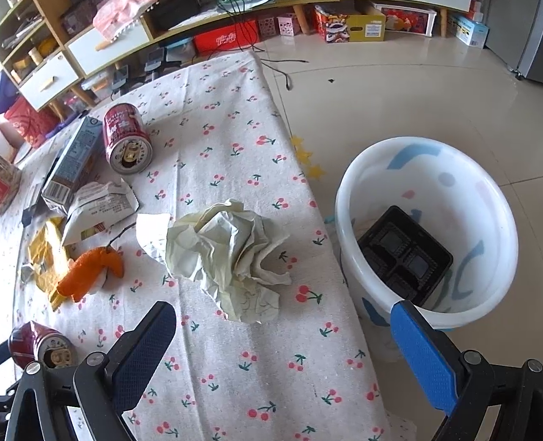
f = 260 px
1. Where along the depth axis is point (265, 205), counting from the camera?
Approximately 21 cm.
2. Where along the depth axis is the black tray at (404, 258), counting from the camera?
Approximately 31 cm.
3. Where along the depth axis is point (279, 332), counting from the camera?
Approximately 16 cm.
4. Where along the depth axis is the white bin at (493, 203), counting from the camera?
Approximately 20 cm.
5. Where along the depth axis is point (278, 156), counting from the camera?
Approximately 23 cm.
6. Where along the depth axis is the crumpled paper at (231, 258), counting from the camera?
Approximately 16 cm.
